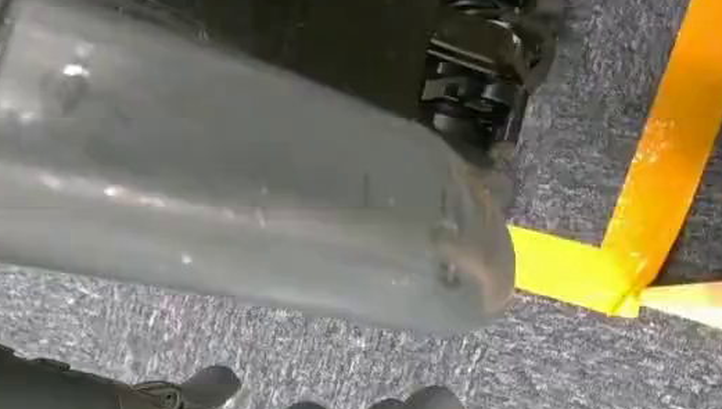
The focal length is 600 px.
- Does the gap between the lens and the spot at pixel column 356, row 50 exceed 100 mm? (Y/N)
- Y
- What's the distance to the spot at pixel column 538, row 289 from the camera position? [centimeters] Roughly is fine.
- about 64 cm
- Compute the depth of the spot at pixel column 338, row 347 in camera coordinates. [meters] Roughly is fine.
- about 0.69 m
